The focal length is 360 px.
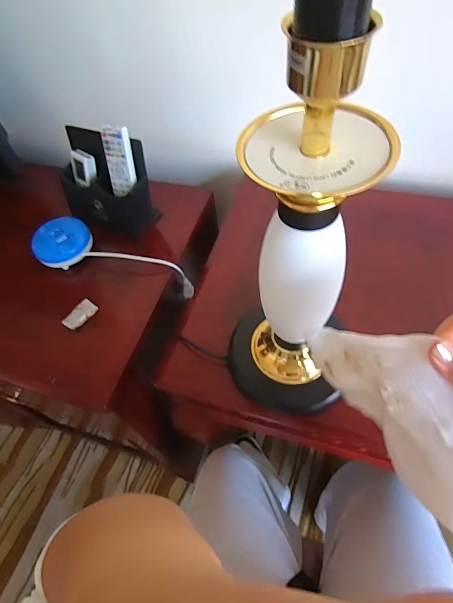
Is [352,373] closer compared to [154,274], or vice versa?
[352,373]

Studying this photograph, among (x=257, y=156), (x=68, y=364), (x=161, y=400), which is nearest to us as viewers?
(x=257, y=156)

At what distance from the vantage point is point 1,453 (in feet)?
4.03

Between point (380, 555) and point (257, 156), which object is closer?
point (257, 156)

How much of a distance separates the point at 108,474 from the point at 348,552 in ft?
2.69

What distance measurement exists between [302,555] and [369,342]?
552 mm

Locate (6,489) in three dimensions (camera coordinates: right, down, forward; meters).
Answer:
(-0.709, 0.607, 1.167)

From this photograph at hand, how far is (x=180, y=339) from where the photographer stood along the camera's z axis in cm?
55.9

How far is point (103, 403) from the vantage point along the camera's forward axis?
52.9 centimetres

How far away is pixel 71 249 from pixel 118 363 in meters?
0.24

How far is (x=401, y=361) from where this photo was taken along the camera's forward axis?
0.24m

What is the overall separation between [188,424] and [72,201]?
49.3cm

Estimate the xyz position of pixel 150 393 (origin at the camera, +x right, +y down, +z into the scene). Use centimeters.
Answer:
(-14.2, 17.4, 68.2)

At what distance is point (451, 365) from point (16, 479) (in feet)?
4.51

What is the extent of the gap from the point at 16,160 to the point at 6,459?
1.00m

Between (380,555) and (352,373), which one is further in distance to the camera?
(380,555)

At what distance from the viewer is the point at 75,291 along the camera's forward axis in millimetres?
677

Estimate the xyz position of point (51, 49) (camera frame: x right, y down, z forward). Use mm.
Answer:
(-361, -519, 747)

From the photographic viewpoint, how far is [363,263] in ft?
1.92

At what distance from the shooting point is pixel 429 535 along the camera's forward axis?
1.899 feet

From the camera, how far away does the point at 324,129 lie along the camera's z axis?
0.775 ft

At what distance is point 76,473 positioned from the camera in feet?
3.86

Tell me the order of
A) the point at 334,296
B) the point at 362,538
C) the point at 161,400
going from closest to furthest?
1. the point at 334,296
2. the point at 362,538
3. the point at 161,400
